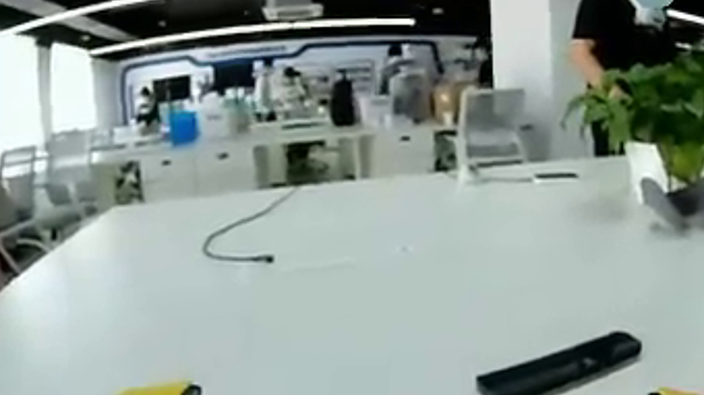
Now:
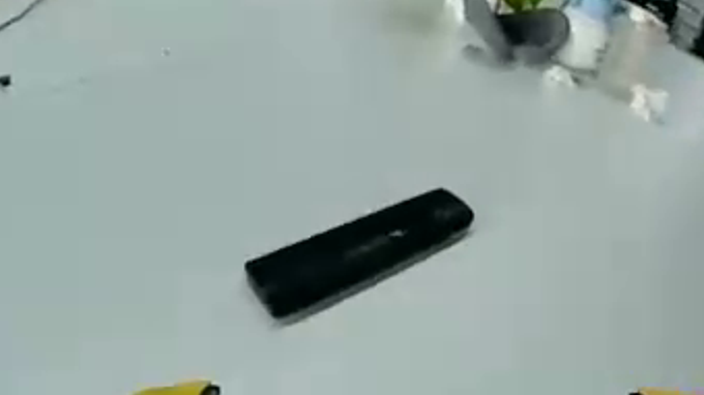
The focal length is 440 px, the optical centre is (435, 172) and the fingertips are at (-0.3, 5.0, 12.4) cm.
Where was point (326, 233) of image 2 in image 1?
[535, 360]
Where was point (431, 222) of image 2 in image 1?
[612, 352]
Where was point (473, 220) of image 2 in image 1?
[642, 350]
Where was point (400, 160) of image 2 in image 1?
[594, 314]
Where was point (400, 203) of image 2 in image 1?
[589, 341]
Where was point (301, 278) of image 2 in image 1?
[517, 386]
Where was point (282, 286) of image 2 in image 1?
[503, 391]
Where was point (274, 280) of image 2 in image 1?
[497, 387]
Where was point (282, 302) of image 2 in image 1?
out of view
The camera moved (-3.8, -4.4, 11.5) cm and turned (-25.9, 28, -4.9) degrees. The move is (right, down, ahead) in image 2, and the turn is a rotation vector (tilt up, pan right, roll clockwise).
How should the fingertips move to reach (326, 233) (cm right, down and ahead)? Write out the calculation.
In image 1: (535, 360)
Lens distortion: too large to triangulate
Depth by eye ~ 25.0 cm
Right of the camera ~ -6.4 cm
Down from the camera ~ 3.6 cm
From the fingertips = (right, down, depth) - fingertips = (-6.4, 3.6, 25.0) - (-0.3, 5.0, 12.4) = (-6.1, -1.4, 12.6) cm
Would closing now pinch that exact spot? no
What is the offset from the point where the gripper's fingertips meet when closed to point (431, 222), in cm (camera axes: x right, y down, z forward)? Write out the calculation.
In image 1: (612, 352)
Lens distortion: too large to triangulate
Depth by eye ~ 27.8 cm
Right of the camera = (x - centre x) * depth / focal length = (431 - 435) * 27.8 / 440 = -0.3 cm
Down from the camera = (y - centre y) * depth / focal length = (222 - 172) * 27.8 / 440 = 3.2 cm
From the fingertips = (right, down, depth) - fingertips = (-0.3, 3.2, 27.8) - (-0.3, 5.0, 12.4) = (0.0, -1.8, 15.4) cm
Would closing now pinch that exact spot? no
